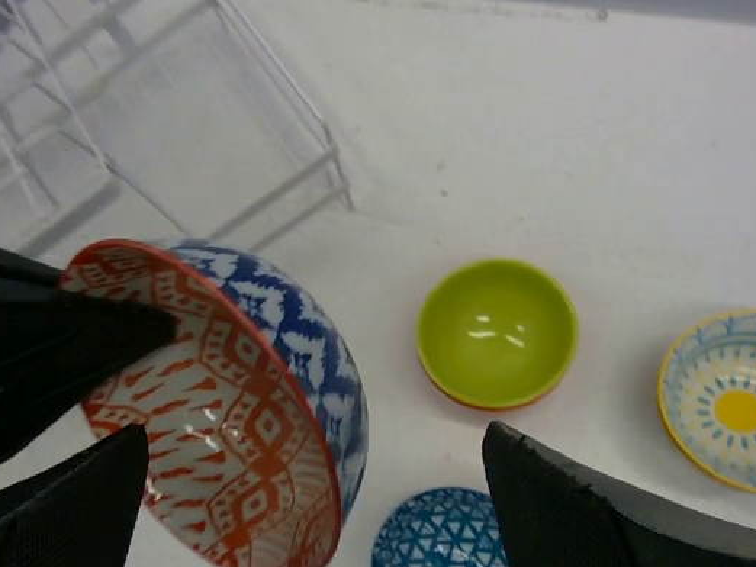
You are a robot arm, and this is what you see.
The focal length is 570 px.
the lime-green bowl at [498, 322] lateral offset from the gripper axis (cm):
13.8 to the right
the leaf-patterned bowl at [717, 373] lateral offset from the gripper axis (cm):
28.8 to the right
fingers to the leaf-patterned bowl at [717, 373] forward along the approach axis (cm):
17.1
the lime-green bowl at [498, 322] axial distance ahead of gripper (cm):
22.1
